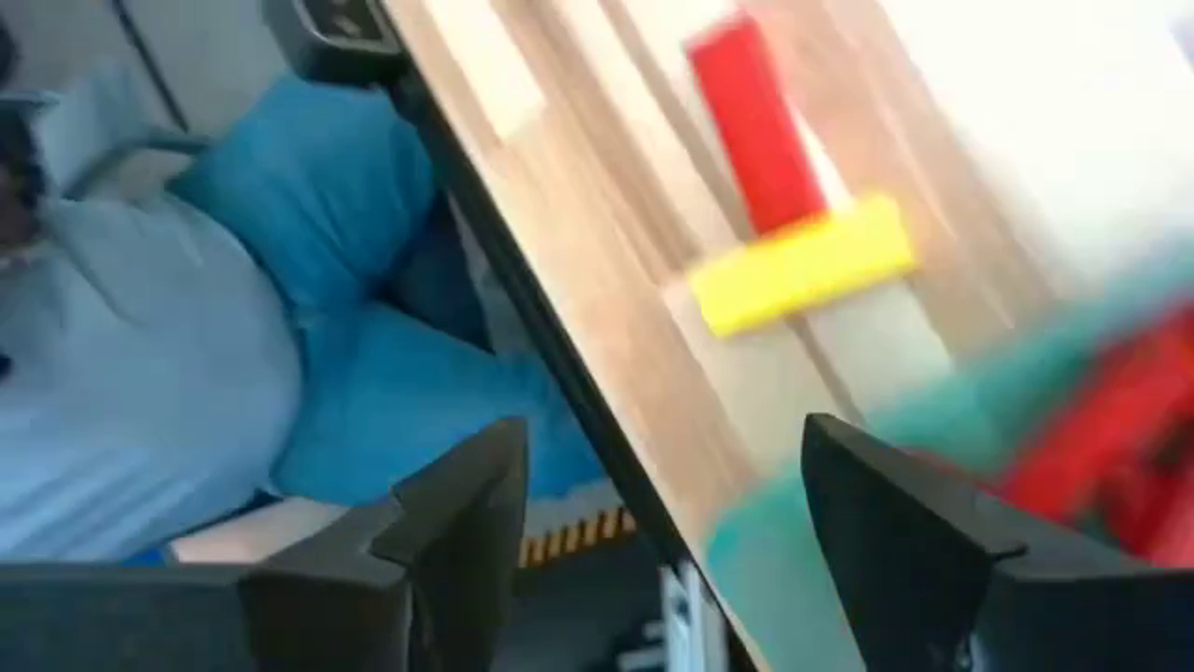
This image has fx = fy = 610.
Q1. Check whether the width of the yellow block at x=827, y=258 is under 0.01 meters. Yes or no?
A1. no

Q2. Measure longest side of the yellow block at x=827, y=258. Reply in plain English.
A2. I'd say 0.076 meters.

